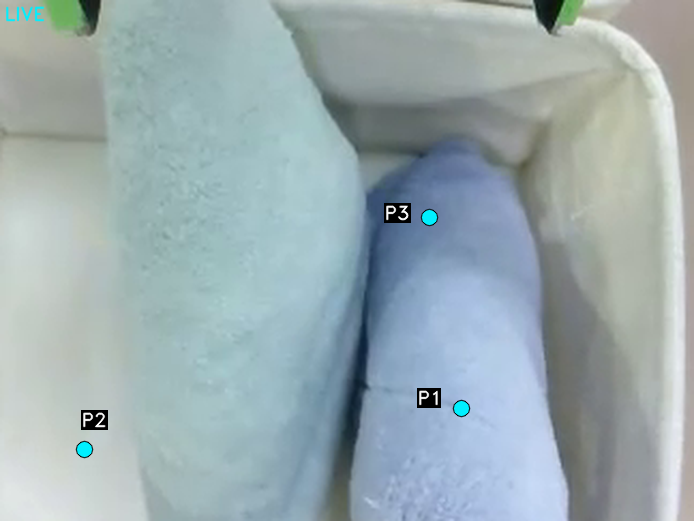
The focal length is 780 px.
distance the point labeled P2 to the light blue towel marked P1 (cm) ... 18.9
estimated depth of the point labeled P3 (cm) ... 31.0
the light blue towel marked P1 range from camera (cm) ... 23.6
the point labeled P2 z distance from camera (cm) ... 33.6
